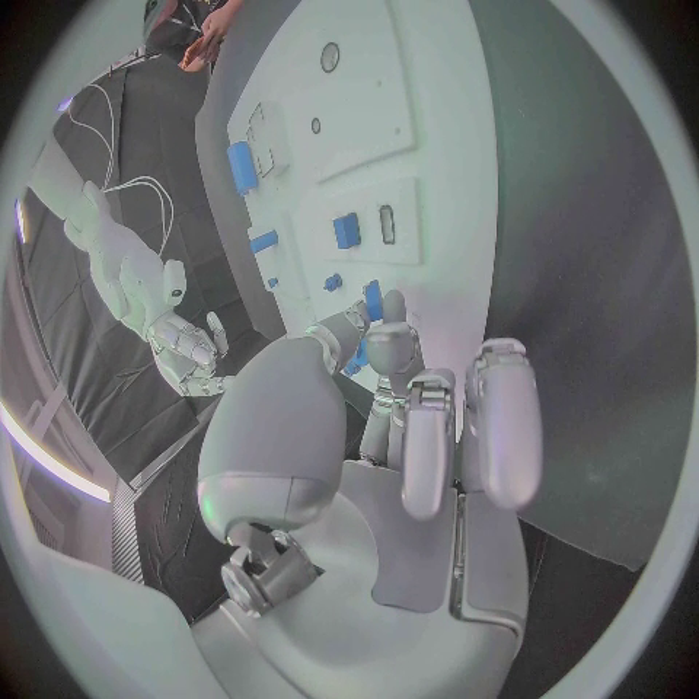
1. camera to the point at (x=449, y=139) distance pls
3.3 in
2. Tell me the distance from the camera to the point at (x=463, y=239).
4.3 in
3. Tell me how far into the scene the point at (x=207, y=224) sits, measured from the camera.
31.2 in
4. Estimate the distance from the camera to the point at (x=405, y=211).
4.9 in
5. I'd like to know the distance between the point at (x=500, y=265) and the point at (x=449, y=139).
2.8 in
